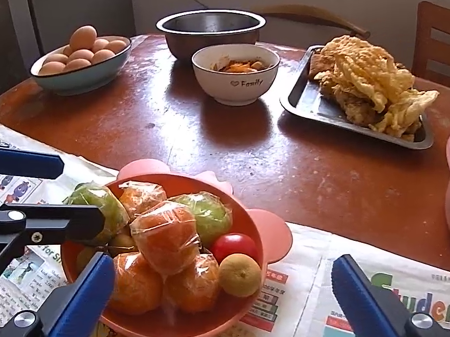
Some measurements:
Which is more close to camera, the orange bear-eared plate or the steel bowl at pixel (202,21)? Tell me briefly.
The orange bear-eared plate, I think.
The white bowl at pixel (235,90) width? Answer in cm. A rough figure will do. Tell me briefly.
I'd say 10 cm.
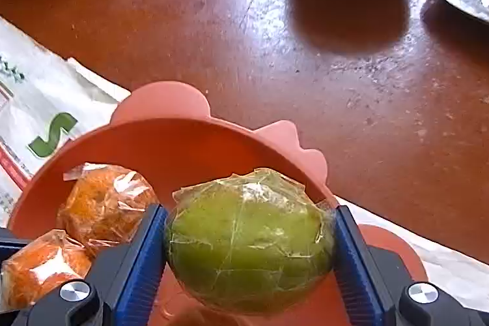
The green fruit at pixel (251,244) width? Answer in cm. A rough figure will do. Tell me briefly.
I'd say 5 cm.
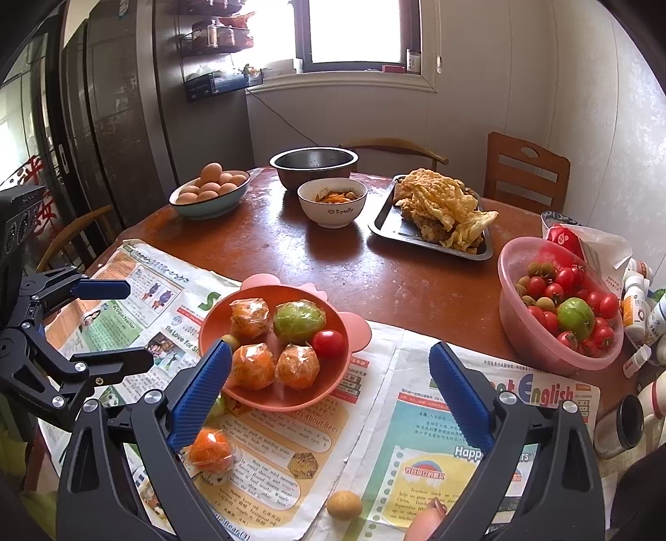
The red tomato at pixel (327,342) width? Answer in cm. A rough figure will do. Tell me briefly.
I'd say 3 cm.
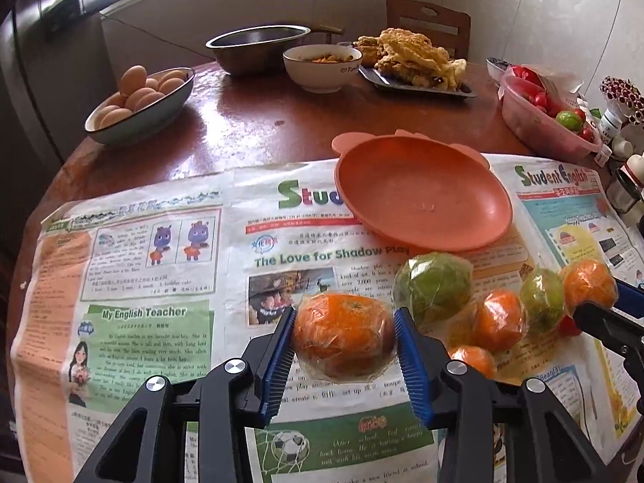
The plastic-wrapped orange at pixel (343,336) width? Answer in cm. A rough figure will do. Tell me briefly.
I'd say 4 cm.
